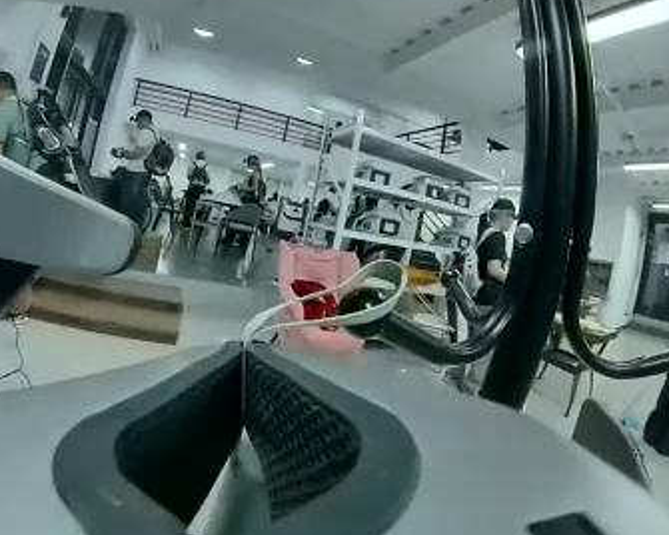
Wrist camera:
[request] What distance separates the spot at (x=198, y=290) from the camera? In centimetres, please. Number only.
[reply] 305
[request] Who's farther from the camera here, the spot at (x=32, y=326) or the spot at (x=146, y=318)?
[reply] spot at (x=146, y=318)
[request] Is it the case that the spot at (x=454, y=86) is closer to the camera than the spot at (x=440, y=50)?
[reply] No
